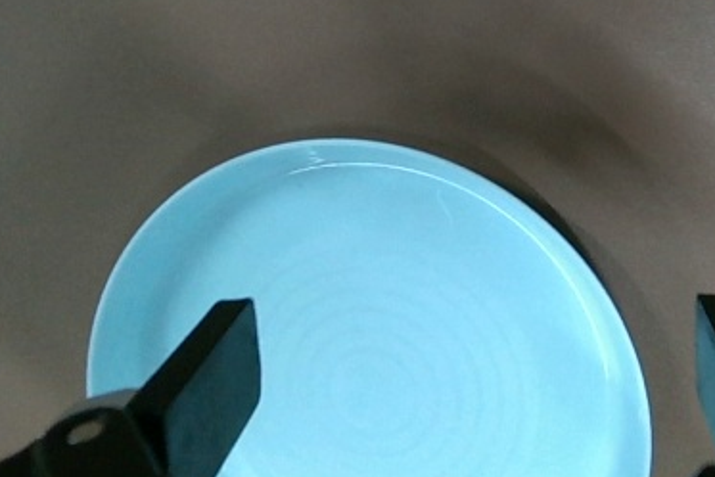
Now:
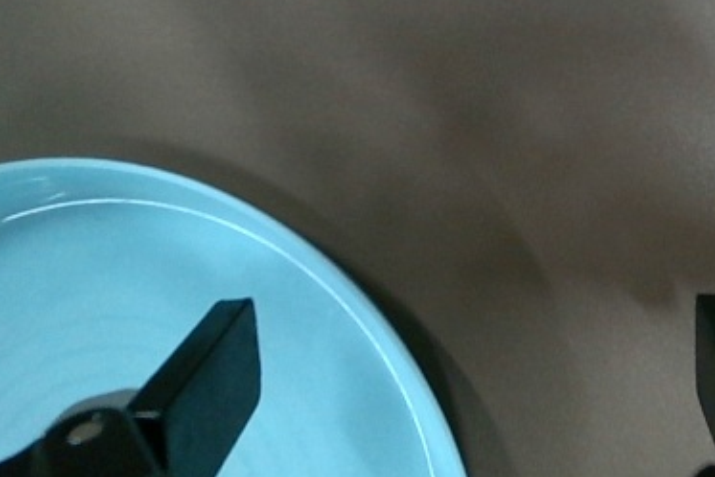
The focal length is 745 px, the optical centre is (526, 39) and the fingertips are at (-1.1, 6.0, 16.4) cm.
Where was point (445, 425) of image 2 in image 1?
[594, 278]
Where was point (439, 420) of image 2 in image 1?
[589, 276]
